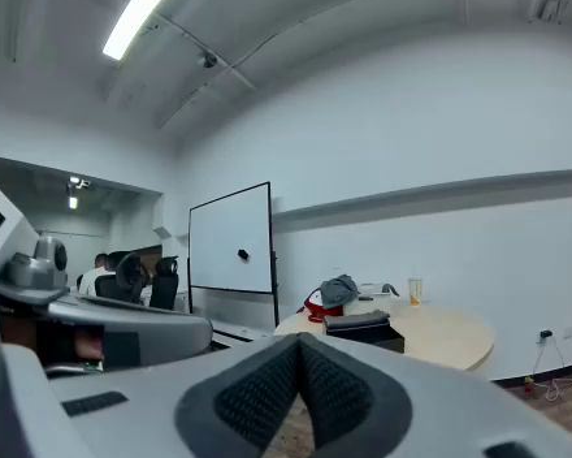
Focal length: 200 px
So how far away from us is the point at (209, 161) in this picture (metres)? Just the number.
2.36
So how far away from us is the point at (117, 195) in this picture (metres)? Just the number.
4.50
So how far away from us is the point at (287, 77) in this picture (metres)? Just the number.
1.81
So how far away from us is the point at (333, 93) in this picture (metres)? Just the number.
1.49
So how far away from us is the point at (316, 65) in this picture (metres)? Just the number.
1.62
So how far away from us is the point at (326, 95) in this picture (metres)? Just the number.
1.52
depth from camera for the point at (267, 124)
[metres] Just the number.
1.87
